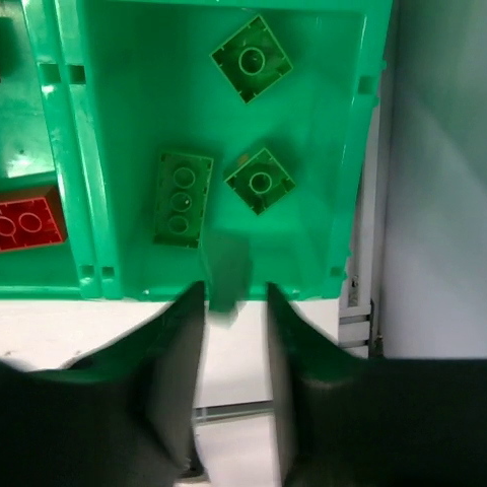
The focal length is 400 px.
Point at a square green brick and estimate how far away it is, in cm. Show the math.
Position in the image: (253, 60)
Endpoints: (234, 34), (272, 84)
Span in pixels = sqrt((272 - 234)^2 + (84 - 34)^2) = 63 px
True span ≈ 3.0 cm
Distance = focal length * true span / span in pixels = 400 * 3.0 / 63 = 19.0 cm
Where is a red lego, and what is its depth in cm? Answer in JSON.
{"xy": [22, 218], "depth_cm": 23.6}
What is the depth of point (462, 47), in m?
0.183
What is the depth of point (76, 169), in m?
0.166
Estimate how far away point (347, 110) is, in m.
0.163
